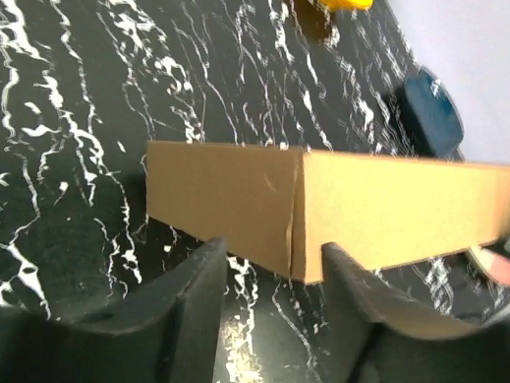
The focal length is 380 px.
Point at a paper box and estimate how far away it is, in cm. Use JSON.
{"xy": [277, 203], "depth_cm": 17.8}
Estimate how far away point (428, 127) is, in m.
0.66
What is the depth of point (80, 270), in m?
0.27
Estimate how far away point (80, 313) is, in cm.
25.9
